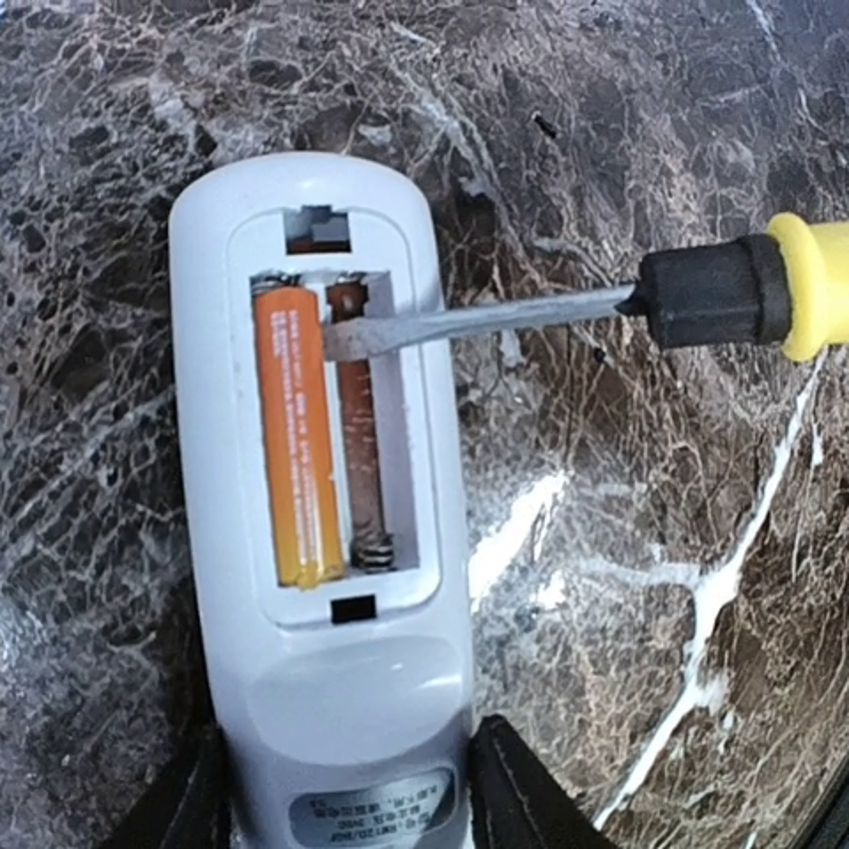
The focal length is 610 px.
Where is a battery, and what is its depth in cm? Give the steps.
Location: (287, 310)
Edge pixels: (283, 285), (312, 588)
Size in pixels = sqrt((312 - 283)^2 + (588 - 285)^2) = 304 px
Real size ≈ 4.3 cm
Distance from the camera = focal length * real size / size in pixels = 610 * 4.3 / 304 = 8.6 cm
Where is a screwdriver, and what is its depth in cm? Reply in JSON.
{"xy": [805, 287], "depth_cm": 5.6}
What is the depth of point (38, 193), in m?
0.098
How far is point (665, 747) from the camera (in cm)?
11.8
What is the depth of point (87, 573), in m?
0.096
